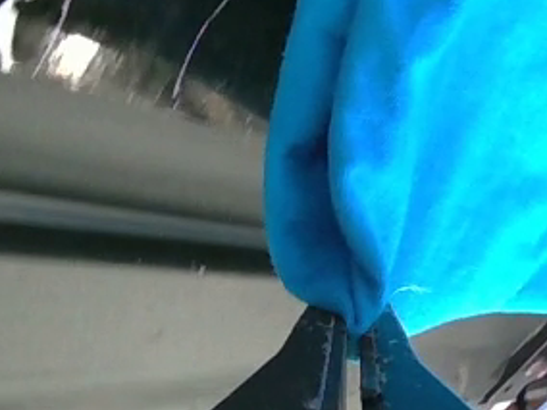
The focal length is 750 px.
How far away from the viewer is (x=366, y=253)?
131mm

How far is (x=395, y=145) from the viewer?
5.57 inches

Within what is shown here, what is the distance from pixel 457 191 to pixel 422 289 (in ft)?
0.091

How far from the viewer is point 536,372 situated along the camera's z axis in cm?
41.8

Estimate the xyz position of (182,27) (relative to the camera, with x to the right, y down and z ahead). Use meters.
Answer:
(-0.017, -0.034, 0.151)

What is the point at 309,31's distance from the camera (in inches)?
5.51

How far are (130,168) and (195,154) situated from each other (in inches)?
0.62

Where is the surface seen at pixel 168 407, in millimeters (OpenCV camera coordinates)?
(-33, 65, 244)

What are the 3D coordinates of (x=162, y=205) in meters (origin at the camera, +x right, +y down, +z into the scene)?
(-0.026, 0.000, 0.183)

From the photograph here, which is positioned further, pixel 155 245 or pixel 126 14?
pixel 155 245

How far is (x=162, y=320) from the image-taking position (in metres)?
0.211

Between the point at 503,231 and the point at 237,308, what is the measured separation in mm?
82

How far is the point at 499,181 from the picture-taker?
203 mm

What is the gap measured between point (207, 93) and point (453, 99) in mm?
58

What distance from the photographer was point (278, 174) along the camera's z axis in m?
0.137

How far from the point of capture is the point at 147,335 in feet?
0.696

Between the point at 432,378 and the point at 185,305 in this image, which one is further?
the point at 185,305

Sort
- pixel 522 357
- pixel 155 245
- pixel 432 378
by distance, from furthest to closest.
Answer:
pixel 522 357
pixel 155 245
pixel 432 378

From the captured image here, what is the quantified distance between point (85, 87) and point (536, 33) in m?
0.109

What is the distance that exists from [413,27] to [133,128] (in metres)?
0.062

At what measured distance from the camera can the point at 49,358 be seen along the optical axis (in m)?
0.197

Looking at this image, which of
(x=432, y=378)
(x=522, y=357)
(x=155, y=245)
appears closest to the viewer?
(x=432, y=378)

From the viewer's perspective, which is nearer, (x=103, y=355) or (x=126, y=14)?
(x=126, y=14)
